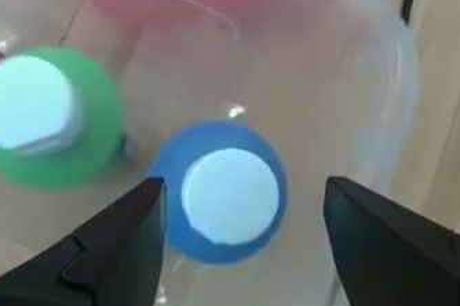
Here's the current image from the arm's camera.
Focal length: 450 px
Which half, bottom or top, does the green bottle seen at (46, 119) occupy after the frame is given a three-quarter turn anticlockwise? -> top
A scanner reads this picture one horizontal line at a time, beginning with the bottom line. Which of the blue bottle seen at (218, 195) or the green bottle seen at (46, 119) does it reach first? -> the blue bottle
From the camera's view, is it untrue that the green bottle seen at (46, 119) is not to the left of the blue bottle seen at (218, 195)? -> yes
